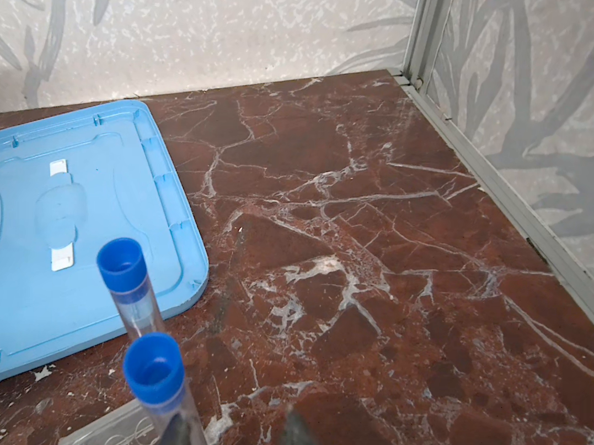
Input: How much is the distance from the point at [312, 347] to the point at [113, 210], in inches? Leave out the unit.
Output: 9.1
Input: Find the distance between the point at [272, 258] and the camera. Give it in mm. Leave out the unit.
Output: 335
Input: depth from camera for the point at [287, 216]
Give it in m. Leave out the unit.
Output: 0.372
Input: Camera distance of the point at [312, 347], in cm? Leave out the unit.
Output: 28.3
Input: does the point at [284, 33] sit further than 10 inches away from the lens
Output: Yes
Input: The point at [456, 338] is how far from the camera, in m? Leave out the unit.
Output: 0.298
